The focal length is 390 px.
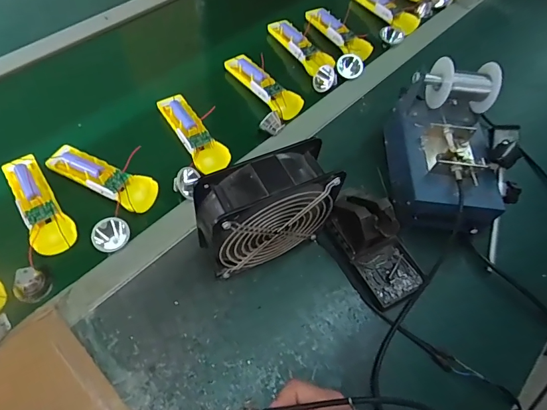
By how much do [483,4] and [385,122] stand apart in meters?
0.266

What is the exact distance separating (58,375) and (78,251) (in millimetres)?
142

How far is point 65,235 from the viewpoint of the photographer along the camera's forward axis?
452 mm

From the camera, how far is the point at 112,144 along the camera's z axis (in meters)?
0.619

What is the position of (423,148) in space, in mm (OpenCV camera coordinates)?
(184, -69, 492)

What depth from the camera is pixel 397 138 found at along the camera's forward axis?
517 mm

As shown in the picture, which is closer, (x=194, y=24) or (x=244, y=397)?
(x=244, y=397)

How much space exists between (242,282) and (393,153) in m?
0.267

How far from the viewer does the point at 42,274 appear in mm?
438

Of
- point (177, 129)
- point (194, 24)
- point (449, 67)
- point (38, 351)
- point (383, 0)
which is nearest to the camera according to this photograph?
point (38, 351)

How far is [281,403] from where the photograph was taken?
335mm

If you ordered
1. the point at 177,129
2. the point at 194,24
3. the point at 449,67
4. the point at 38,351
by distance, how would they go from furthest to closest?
the point at 194,24 → the point at 177,129 → the point at 449,67 → the point at 38,351

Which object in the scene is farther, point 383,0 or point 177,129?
point 383,0

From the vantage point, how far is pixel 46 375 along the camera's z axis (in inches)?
14.79

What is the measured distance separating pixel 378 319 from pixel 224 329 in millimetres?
174

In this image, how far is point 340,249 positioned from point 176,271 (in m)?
0.202

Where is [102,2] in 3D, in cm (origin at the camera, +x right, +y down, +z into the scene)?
(-32.7, -38.8, 72.3)

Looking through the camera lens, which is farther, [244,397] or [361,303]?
[361,303]

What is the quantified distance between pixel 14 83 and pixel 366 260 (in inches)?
27.72

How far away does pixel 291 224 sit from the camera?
1.372 ft

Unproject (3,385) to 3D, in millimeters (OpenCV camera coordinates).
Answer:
(-267, 179, 369)

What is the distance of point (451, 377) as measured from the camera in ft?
1.354

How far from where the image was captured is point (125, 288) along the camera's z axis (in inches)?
17.45
